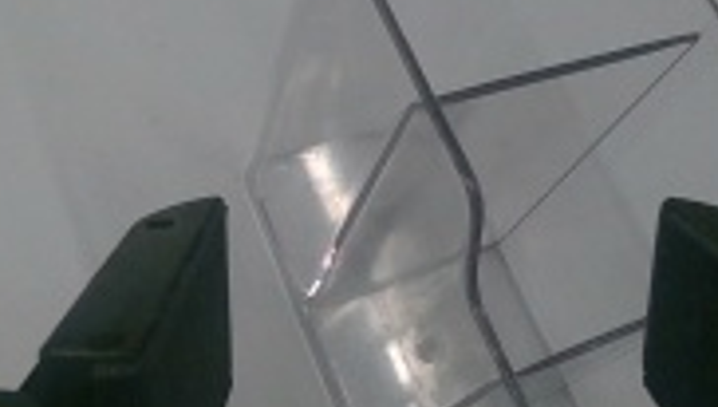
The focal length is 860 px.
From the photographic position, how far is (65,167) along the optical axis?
0.700ft

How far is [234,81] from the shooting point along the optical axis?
0.781 ft

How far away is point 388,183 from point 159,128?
9.7 cm

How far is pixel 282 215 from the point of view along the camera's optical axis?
8.73 inches

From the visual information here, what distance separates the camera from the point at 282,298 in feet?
0.703

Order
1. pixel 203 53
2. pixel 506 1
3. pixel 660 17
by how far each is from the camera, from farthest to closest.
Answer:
1. pixel 203 53
2. pixel 506 1
3. pixel 660 17

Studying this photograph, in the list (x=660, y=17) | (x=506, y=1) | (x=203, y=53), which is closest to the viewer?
(x=660, y=17)

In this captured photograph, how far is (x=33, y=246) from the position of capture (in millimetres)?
203

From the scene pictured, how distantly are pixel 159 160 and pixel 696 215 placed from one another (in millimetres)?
153

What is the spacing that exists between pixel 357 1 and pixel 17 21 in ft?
0.421

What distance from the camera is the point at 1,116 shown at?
215 millimetres

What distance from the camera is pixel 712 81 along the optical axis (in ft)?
0.515

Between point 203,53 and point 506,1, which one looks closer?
point 506,1

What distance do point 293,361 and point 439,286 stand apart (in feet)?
0.254

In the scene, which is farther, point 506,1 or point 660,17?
point 506,1

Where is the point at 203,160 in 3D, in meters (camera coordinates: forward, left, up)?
(0.225, 0.041, 0.011)

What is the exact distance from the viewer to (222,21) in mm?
245

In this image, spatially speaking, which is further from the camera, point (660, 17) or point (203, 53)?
point (203, 53)

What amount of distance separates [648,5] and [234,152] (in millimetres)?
112

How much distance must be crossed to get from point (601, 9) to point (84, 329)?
0.133m

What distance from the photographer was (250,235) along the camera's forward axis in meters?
0.220

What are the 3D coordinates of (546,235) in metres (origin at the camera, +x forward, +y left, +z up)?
(0.222, -0.048, -0.008)

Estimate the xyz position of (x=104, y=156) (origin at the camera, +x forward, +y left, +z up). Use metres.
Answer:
(0.218, 0.065, 0.012)
